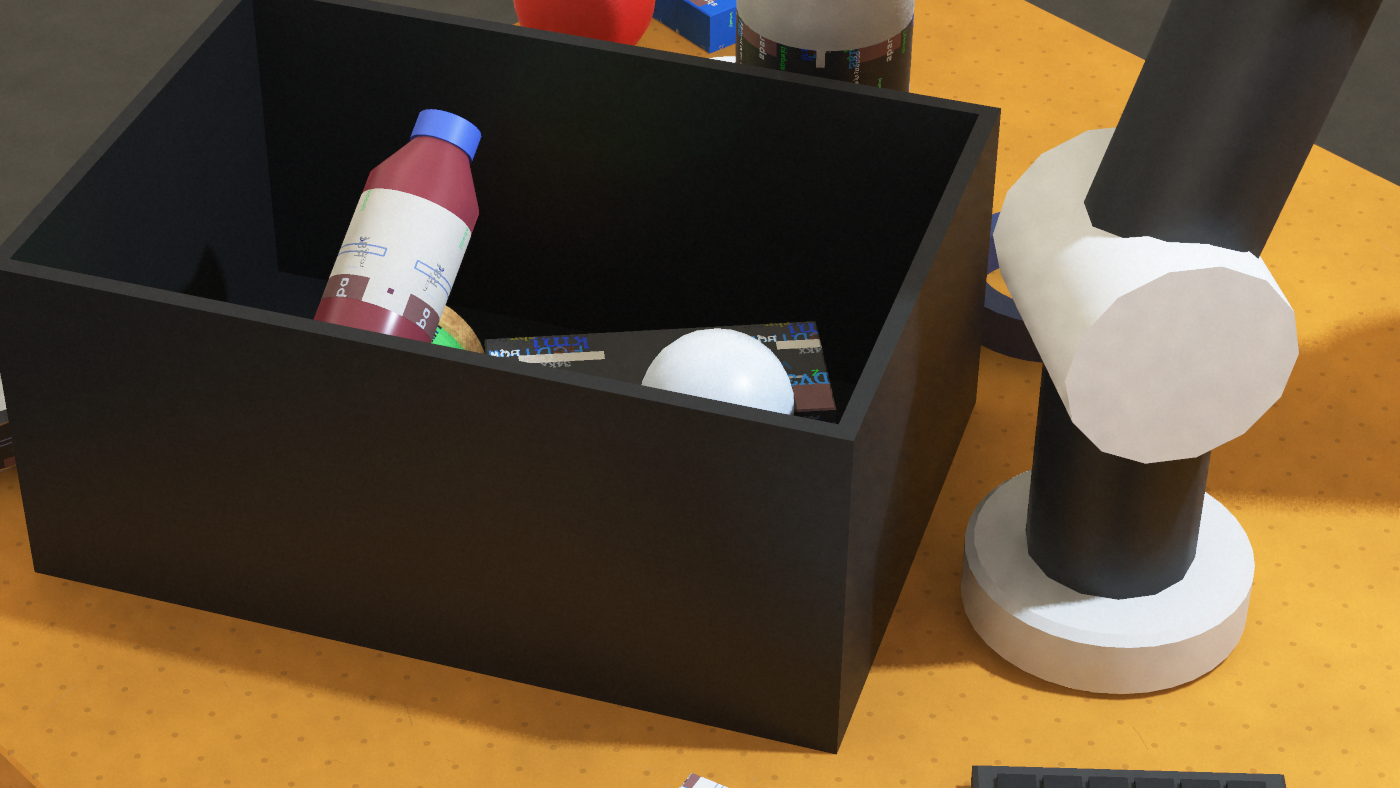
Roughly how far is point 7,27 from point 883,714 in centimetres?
249.6

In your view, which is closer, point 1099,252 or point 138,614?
point 1099,252

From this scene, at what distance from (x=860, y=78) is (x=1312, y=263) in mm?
287

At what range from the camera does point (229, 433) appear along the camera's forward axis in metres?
1.22

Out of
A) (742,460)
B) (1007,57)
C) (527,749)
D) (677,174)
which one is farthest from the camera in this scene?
(1007,57)

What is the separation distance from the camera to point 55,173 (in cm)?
322.9

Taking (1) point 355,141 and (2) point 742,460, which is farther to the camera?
(1) point 355,141

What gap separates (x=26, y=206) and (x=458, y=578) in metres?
2.07

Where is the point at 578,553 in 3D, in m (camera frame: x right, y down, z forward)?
(-0.051, 0.067, 1.199)

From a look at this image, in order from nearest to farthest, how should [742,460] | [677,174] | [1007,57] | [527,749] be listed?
[742,460] < [527,749] < [677,174] < [1007,57]

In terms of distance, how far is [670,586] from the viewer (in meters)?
1.19

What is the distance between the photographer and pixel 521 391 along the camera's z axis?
115.6 centimetres

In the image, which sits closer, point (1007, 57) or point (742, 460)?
point (742, 460)

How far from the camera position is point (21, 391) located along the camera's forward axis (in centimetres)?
124.4

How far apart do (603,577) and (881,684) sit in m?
0.14

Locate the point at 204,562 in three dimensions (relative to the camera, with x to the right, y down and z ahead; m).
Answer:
(-0.220, 0.075, 1.272)

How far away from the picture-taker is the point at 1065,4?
355.7 cm

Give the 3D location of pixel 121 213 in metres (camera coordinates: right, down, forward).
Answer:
(-0.264, -0.082, 1.307)

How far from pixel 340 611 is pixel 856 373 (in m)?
0.30

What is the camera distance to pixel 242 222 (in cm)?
144.1

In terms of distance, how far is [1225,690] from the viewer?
1.26m

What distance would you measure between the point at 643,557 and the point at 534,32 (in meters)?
0.30

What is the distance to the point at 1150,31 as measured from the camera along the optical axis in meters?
3.51
